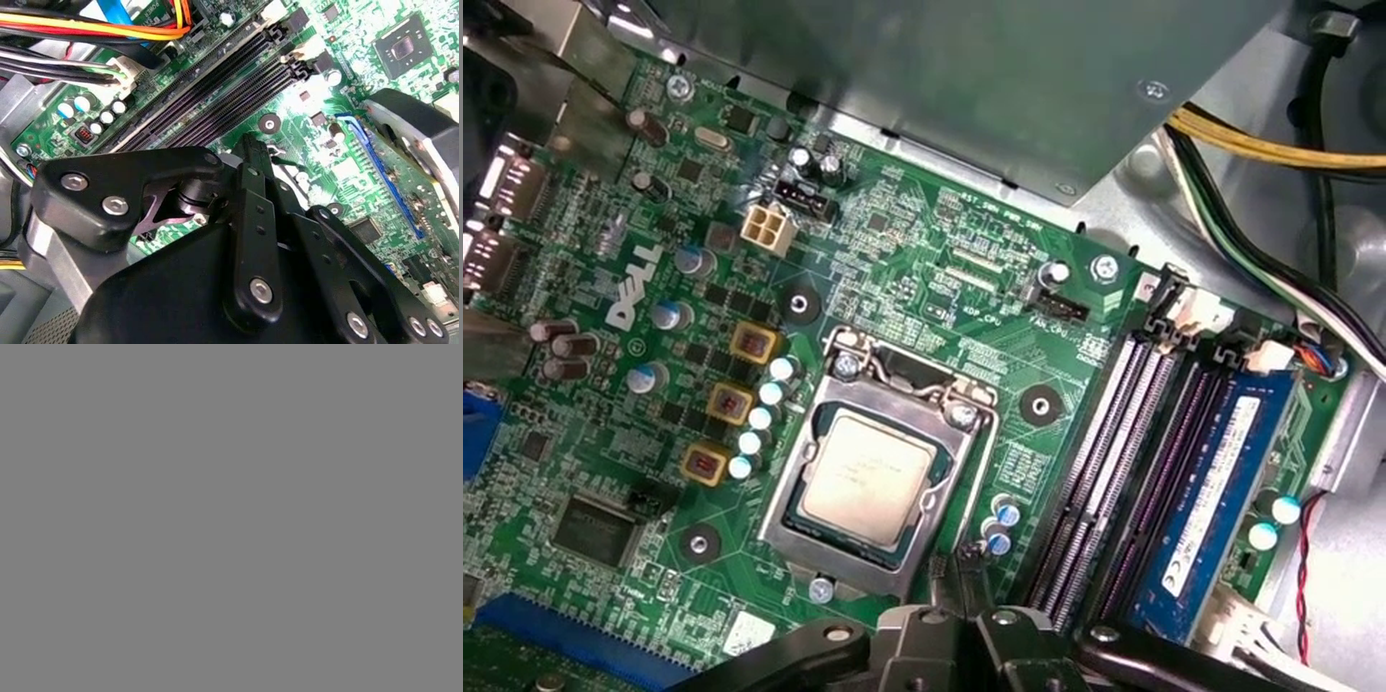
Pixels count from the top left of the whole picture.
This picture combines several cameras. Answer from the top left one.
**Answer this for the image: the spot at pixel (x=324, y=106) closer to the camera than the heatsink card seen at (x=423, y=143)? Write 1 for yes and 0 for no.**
0

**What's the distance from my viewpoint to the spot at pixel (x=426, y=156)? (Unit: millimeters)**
92

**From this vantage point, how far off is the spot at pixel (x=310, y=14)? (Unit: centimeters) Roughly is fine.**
13

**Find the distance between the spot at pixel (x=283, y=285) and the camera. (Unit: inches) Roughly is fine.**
3

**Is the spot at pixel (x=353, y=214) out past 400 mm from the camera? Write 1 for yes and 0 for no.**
0

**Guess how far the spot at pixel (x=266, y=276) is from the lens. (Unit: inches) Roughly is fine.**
3

